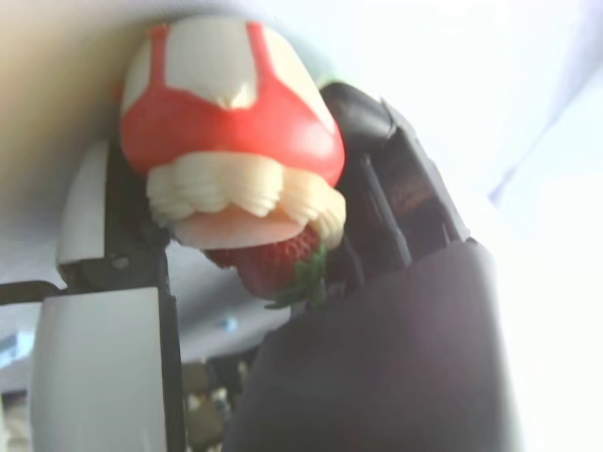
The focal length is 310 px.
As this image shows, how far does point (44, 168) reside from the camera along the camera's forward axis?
0.10 metres

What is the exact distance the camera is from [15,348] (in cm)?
20.5

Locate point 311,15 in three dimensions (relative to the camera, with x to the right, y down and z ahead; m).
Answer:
(-0.003, -0.071, 0.098)

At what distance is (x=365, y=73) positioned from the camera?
0.427ft

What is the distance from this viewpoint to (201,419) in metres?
2.09

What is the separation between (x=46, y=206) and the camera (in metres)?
0.12

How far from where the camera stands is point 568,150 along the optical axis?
0.916ft

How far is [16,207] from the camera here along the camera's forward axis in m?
0.11

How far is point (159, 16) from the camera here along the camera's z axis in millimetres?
81

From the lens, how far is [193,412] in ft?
6.96
